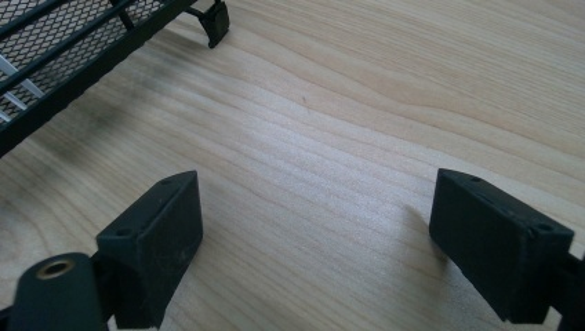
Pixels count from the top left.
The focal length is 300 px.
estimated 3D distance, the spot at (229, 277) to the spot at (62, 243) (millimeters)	76
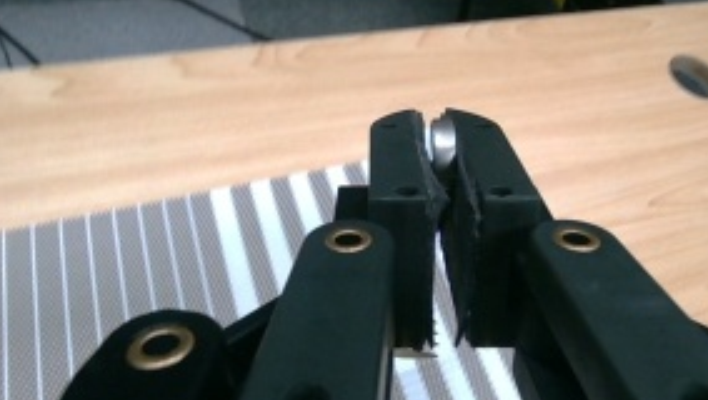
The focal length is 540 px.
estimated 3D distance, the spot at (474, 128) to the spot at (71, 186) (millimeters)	264
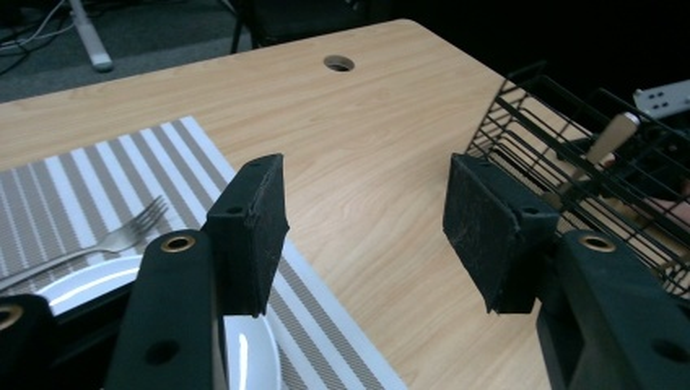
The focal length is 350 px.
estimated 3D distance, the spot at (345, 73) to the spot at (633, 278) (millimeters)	521
